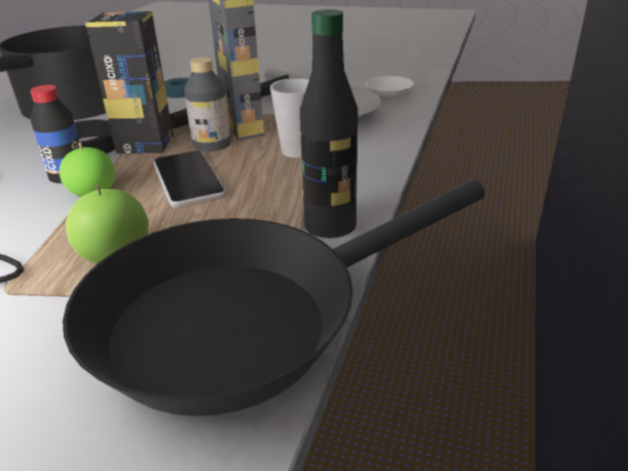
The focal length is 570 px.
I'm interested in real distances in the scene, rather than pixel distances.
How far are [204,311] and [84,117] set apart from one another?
1.987 ft

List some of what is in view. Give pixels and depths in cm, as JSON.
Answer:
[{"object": "box", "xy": [237, 60], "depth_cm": 81.1}, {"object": "bottle", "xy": [329, 134], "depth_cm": 57.0}, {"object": "phone", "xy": [188, 179], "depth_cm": 74.6}, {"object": "bowl", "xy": [390, 85], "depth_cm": 106.0}]

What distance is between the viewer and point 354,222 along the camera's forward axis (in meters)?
0.643

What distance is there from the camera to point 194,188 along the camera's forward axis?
72.3 cm

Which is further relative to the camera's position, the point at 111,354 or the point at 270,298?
the point at 270,298

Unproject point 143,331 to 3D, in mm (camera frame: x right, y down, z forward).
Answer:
(-151, 85, 502)

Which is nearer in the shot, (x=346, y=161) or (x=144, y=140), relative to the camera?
(x=346, y=161)

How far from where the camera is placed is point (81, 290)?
0.493m

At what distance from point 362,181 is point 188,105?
0.274 metres

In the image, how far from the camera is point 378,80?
1061mm

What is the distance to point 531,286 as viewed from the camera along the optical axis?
5.709 ft

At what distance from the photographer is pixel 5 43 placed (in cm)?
99.3

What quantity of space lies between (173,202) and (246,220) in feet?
0.514

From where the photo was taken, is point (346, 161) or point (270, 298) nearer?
point (270, 298)

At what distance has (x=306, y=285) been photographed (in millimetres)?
546

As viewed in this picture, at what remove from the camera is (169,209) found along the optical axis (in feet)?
2.285

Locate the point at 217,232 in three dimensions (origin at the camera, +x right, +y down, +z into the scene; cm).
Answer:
(-9.9, -0.3, 58.2)

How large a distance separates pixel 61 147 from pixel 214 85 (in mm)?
220
